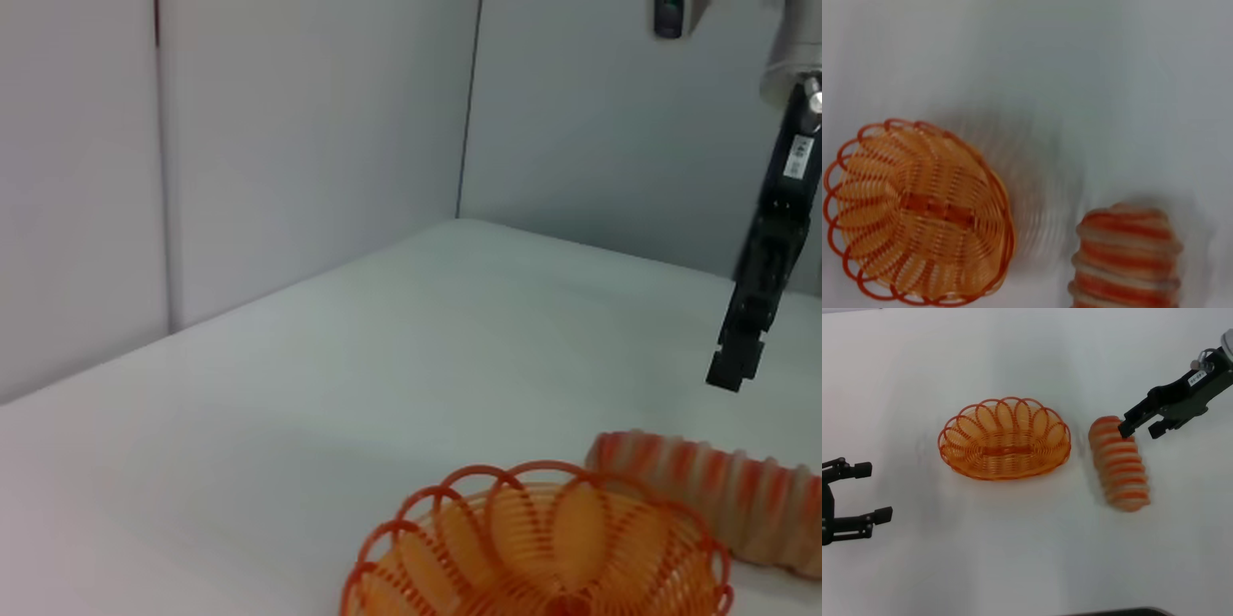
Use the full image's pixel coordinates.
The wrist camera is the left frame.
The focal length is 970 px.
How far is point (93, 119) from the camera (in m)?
0.504
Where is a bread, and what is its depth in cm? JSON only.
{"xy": [739, 496], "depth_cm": 43.5}
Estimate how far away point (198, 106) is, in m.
0.566
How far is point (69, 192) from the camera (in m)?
0.505
